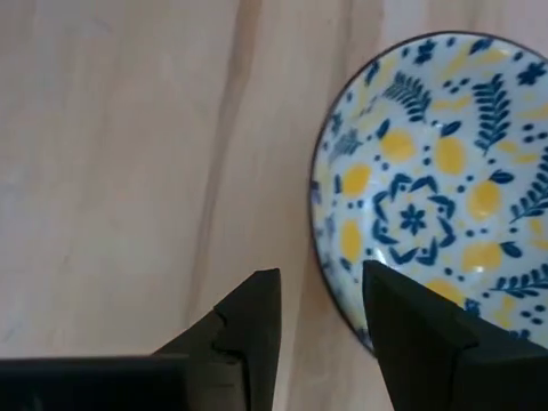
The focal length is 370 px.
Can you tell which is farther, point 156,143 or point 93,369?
point 156,143

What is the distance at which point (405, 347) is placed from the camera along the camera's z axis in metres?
0.075

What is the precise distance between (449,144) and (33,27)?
0.626 feet

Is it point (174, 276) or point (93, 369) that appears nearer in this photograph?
point (93, 369)

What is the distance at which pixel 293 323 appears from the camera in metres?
0.169

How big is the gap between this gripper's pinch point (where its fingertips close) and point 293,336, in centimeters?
7.1

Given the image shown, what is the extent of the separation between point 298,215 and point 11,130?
127mm

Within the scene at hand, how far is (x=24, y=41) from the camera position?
0.159 m

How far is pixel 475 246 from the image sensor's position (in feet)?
0.562

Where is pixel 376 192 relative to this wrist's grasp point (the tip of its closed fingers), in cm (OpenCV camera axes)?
(3.3, -2.6, 5.7)

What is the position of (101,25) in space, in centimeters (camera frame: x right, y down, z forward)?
(-7.7, -8.0, 16.6)

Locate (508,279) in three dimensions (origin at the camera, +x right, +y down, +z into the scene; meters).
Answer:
(0.108, 0.034, 0.166)

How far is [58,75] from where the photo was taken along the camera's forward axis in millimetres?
160

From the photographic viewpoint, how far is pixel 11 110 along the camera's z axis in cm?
15.5

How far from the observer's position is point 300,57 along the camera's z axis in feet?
0.607

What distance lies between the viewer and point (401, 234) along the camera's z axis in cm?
16.7

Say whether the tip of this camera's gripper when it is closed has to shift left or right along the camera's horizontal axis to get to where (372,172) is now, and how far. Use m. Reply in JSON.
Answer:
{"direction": "right", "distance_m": 0.031}

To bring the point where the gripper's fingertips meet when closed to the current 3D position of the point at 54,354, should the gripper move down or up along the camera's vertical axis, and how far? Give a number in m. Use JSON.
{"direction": "down", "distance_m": 0.039}

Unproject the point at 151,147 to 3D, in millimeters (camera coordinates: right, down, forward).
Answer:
(-54, -25, 165)

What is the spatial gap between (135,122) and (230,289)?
8.5 centimetres

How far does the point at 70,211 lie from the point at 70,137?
0.104ft

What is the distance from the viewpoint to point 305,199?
17.7 cm

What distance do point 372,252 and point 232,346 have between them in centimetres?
11.3

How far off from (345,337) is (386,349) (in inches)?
3.63
